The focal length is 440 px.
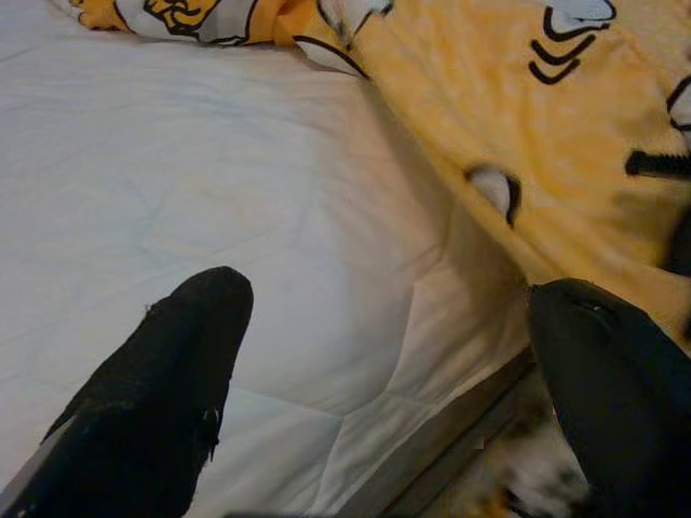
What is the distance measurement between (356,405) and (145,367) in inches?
9.90

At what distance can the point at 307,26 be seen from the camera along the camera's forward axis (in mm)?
494

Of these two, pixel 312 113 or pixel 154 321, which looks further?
pixel 312 113

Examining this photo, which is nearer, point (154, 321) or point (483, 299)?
point (154, 321)

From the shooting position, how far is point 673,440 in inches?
2.37

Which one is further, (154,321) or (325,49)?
(325,49)

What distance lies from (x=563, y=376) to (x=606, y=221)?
230 mm

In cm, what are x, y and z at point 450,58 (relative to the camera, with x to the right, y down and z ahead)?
(8.8, -18.0, 38.9)

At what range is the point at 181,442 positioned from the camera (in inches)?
2.71

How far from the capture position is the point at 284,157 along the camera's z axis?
38.5 cm

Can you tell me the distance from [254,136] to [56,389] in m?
0.26

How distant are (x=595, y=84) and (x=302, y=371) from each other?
0.992 ft

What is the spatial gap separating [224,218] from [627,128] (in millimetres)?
302

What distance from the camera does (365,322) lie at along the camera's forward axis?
306 mm

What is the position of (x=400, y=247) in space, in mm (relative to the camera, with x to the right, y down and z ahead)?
(37, -10, 331)

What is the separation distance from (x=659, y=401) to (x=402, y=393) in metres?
0.27

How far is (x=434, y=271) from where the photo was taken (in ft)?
1.07

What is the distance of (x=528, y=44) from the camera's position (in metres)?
0.36

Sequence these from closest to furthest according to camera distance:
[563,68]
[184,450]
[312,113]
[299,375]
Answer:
[184,450] → [299,375] → [563,68] → [312,113]

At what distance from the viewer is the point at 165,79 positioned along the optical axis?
48.3cm

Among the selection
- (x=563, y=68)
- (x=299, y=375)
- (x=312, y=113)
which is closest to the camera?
(x=299, y=375)

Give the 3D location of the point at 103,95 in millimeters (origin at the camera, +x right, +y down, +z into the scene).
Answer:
(-267, -180, 470)

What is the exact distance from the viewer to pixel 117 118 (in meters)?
0.44
